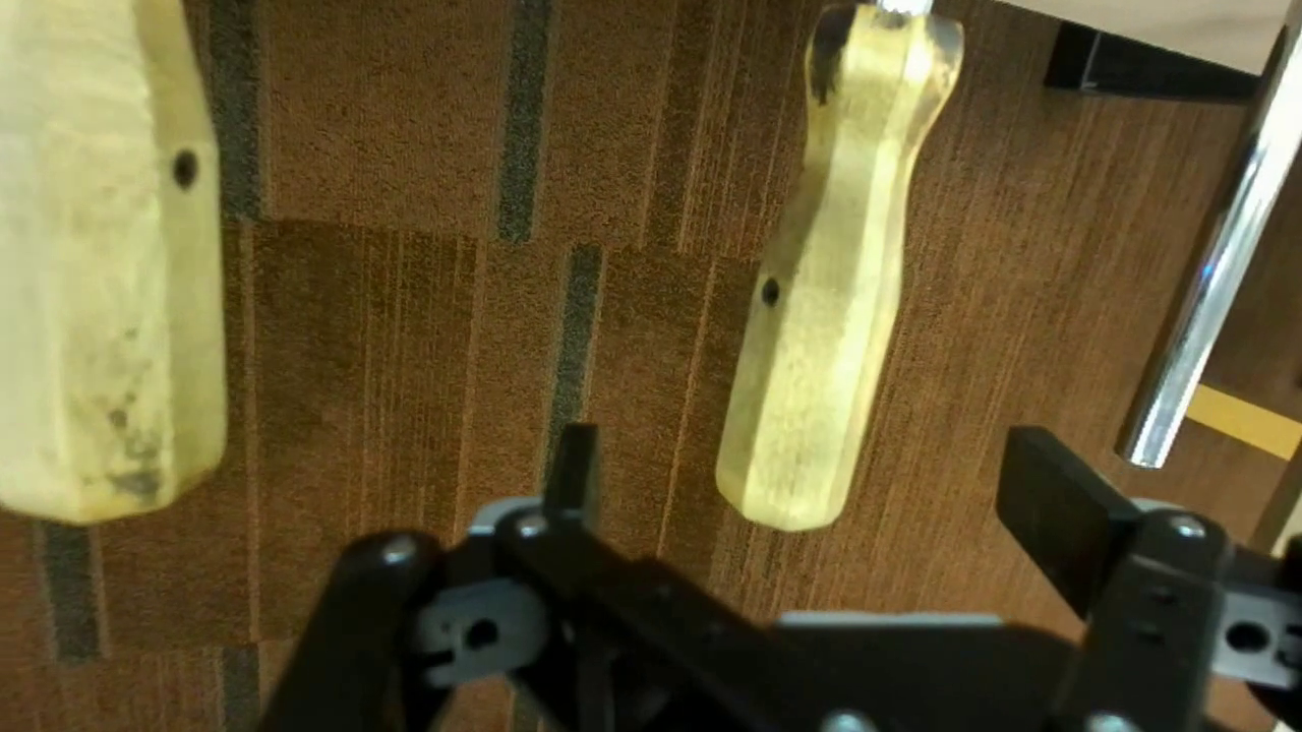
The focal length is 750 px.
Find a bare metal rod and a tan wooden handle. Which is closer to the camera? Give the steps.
Bare metal rod: pixel (1221, 253), depth ≈ 24.0 cm
Tan wooden handle: pixel (829, 306), depth ≈ 17.3 cm
Depths: 17.3 < 24.0
Closer: tan wooden handle
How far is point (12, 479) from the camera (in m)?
0.12
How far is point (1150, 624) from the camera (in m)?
0.09
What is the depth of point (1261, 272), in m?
1.36
